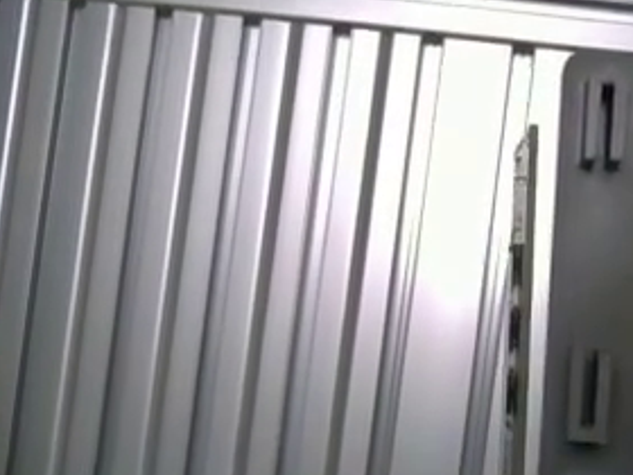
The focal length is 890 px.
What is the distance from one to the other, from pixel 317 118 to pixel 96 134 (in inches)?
3.92

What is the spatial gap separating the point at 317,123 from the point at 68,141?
0.368 ft

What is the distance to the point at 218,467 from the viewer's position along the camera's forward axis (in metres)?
0.38

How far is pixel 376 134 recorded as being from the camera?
15.21 inches

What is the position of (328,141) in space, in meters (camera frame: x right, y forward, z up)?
(0.006, 0.390, 0.042)

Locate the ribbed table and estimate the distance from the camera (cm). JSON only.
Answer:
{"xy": [213, 290], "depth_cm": 39.6}

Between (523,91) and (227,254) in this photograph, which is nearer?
(523,91)

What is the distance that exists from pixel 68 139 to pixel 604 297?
0.24 meters

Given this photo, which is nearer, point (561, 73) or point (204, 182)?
point (561, 73)

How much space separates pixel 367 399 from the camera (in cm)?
37.5

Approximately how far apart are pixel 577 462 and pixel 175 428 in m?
0.17

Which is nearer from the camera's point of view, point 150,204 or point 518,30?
point 518,30

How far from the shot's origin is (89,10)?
415mm

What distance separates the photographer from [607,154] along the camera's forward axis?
0.35 metres

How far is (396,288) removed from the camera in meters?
0.38

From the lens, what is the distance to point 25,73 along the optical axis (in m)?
0.42

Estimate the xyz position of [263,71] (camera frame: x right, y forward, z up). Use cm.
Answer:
(-2.2, 39.5, 7.2)

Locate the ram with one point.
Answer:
(521,338)

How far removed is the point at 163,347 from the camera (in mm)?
398
